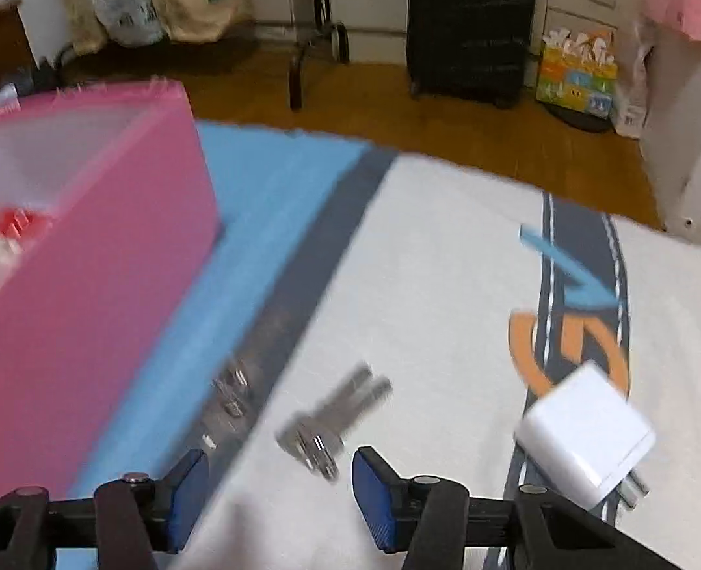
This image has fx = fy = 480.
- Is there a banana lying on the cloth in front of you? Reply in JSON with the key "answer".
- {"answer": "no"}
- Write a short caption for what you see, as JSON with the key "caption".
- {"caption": "A robot gripper over a patterned cloth with a white plug and a pink box nearby"}
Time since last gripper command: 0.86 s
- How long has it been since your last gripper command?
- It has been 0.86 s since my last gripper command.
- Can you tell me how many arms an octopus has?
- An octopus has eight arms.
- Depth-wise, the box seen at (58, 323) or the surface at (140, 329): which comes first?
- It's the box seen at (58, 323).
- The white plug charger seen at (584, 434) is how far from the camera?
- Maybe 20cm.
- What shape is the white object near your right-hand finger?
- Roughly a rounded cube
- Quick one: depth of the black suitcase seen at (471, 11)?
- Somewhere near 117cm.
